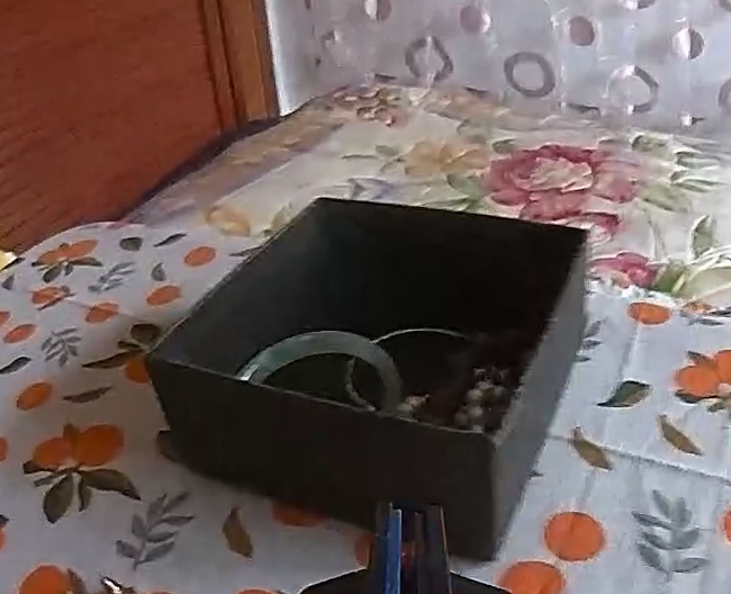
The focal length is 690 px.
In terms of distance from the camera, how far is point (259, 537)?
9.04 inches

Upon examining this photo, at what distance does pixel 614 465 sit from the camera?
236mm

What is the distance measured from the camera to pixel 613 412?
25.9 cm

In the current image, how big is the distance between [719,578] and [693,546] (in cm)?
1.5

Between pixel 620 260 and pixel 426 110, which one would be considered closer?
pixel 620 260

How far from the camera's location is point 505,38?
6.599 ft

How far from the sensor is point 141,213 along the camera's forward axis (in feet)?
3.31

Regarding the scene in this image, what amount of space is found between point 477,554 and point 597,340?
13.2 cm

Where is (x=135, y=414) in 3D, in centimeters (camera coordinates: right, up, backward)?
(-10.4, -5.1, -29.6)

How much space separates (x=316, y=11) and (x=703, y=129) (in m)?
1.31

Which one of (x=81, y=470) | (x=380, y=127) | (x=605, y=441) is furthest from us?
(x=380, y=127)

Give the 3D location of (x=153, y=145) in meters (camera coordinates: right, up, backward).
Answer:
(-0.397, 0.286, -1.238)

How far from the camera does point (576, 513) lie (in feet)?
0.72

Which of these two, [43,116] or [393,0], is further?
[393,0]

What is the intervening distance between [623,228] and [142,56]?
87.7cm

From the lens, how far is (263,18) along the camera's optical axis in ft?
7.52

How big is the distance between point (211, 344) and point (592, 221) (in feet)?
2.75

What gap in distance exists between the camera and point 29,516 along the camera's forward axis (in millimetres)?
247

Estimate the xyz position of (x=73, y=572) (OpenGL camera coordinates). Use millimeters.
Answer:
(-108, -97, -222)

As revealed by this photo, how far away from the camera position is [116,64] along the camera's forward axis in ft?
3.67

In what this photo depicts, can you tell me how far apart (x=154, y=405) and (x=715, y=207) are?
0.96 metres

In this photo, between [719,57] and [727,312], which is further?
[719,57]

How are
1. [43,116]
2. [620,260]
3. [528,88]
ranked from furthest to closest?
[528,88], [43,116], [620,260]
